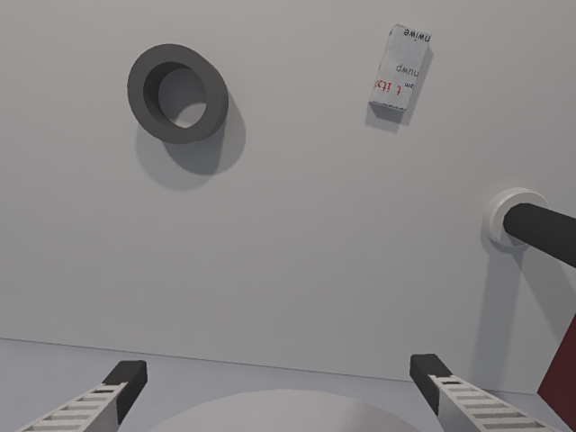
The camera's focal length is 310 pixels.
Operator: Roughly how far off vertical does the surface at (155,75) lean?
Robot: 0°
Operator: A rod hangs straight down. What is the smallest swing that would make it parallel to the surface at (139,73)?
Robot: 90°
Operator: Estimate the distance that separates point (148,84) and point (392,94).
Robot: 309 millimeters
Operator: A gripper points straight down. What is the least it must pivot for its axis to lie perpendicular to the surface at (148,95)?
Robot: 89°
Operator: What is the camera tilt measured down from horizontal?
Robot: 73°
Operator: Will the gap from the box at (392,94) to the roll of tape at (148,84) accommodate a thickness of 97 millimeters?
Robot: Yes
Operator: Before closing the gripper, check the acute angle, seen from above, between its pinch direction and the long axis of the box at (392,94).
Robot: 76°
